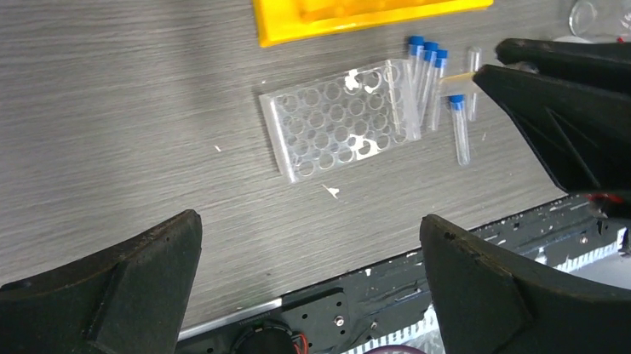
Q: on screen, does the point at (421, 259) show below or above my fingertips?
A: In the picture, the point at (421, 259) is below the fingertips.
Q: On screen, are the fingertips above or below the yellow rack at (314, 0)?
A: The fingertips appear below the yellow rack at (314, 0) in the photo.
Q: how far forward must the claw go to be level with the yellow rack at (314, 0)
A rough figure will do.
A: The yellow rack at (314, 0) is 0.22m ahead.
